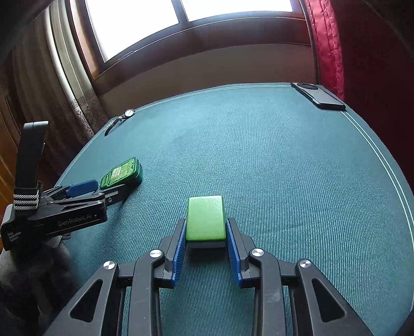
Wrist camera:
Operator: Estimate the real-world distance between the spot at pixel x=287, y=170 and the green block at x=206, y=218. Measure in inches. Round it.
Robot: 4
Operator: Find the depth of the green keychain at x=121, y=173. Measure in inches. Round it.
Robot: 7
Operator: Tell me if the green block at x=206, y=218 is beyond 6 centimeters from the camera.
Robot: Yes.
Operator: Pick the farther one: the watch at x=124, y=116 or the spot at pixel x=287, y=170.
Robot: watch at x=124, y=116
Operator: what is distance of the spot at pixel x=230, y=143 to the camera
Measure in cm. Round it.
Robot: 20
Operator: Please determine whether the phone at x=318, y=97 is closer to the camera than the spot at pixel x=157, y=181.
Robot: No.
